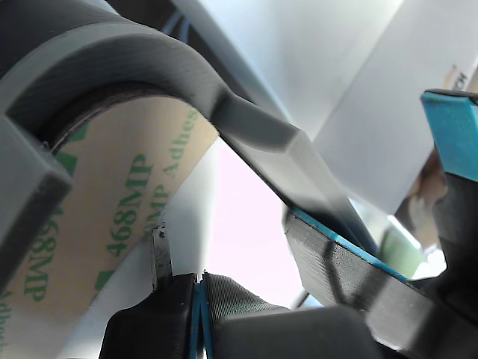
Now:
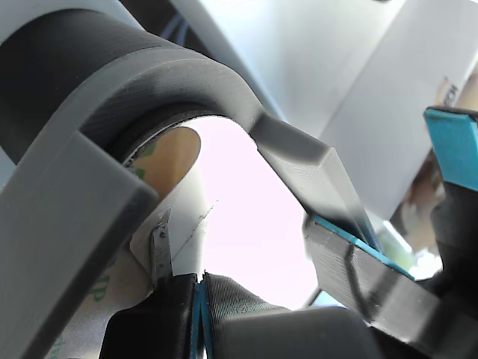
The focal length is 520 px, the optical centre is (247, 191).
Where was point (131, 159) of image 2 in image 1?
[60, 144]
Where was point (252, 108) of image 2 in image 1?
[212, 88]
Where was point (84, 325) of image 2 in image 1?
[25, 325]
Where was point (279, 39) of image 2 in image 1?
[275, 23]
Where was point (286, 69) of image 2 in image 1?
[283, 56]
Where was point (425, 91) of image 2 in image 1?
[432, 80]
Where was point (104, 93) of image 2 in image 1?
[34, 73]
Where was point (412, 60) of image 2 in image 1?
[419, 47]
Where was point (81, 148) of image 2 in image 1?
[4, 132]
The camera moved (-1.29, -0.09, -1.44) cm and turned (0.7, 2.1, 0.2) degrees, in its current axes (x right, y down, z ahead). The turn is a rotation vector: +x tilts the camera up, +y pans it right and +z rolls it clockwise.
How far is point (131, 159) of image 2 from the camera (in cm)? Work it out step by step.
In image 1: (60, 144)
Lens distortion: too large to triangulate
Depth by eye ≈ 9.6 cm
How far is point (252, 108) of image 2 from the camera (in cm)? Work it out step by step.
In image 1: (212, 88)
Lens distortion: small
With the camera's turn undone = (212, 88) rotated by (-0.7, -2.1, -0.2) degrees = (193, 94)
Shift in x = 193 - 252 = -59 px
Pixels from centre = 193 - 247 = -54 px
Depth = (focal length * move right - pixels from centre * move ahead) / shift = (520 * (-1.29) - (-54) * (-1.44)) / (-59) = (-670.8 - 77.76) / (-59) = -748.56 / (-59) = 12.7 cm
